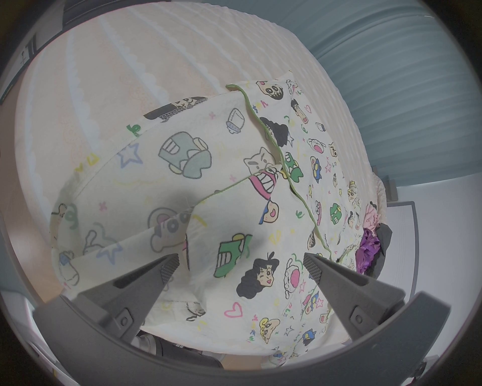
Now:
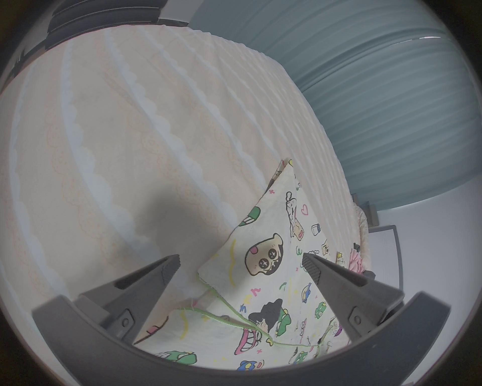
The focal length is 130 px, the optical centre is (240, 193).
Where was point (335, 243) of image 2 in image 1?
[348, 174]
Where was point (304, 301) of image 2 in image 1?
[316, 179]
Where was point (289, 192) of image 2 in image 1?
[289, 80]
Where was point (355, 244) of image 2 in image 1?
[371, 203]
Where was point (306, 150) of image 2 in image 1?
[312, 86]
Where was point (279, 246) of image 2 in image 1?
[280, 88]
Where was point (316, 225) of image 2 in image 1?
[321, 124]
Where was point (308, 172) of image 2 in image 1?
[313, 97]
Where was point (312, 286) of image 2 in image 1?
[323, 173]
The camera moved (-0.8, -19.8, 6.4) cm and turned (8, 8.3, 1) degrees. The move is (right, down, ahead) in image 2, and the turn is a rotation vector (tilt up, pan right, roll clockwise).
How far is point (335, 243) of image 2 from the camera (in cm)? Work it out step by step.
Same point in image 1: (348, 174)
Lens distortion: too large to triangulate
Depth ≈ 36.5 cm
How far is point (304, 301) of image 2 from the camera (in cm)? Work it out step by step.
Same point in image 1: (316, 179)
Lens distortion: too large to triangulate
Depth ≈ 18.4 cm
